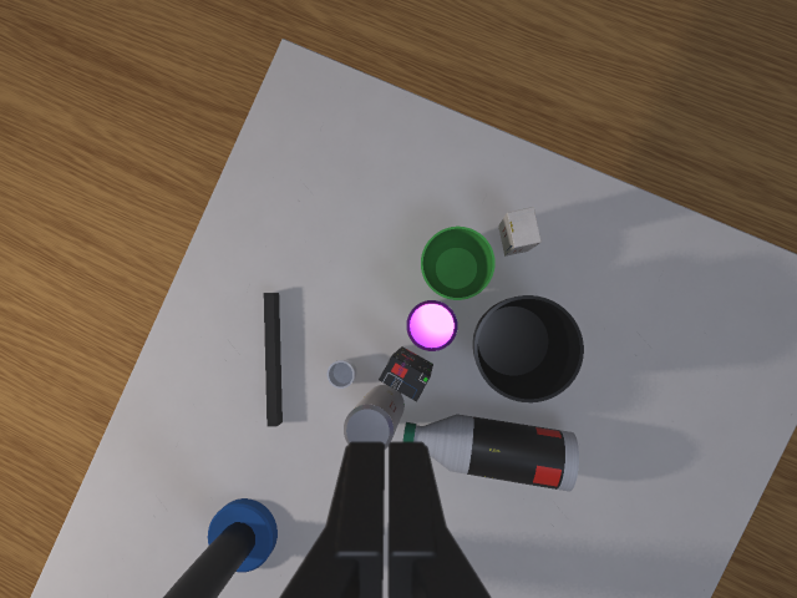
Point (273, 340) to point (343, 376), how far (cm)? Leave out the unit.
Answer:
10.3
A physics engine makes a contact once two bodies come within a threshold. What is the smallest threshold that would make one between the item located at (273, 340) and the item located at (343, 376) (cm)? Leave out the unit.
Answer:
7.0
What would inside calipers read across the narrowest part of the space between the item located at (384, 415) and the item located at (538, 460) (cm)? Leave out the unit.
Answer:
0.8
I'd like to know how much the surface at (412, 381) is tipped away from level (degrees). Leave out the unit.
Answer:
0
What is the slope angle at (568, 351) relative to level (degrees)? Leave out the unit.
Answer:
88
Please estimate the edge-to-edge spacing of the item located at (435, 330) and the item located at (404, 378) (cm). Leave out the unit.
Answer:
2.3
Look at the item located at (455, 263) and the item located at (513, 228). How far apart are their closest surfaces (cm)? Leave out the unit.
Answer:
2.2
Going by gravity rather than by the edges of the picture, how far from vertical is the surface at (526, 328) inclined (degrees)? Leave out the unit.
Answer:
90
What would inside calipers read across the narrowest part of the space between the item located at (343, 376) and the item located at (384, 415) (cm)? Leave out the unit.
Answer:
2.3
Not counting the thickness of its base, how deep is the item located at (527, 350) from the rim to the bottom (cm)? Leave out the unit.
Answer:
11.4
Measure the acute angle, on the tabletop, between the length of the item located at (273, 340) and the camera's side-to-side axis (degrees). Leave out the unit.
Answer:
88
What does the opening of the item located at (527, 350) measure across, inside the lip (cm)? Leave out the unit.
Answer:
10.4
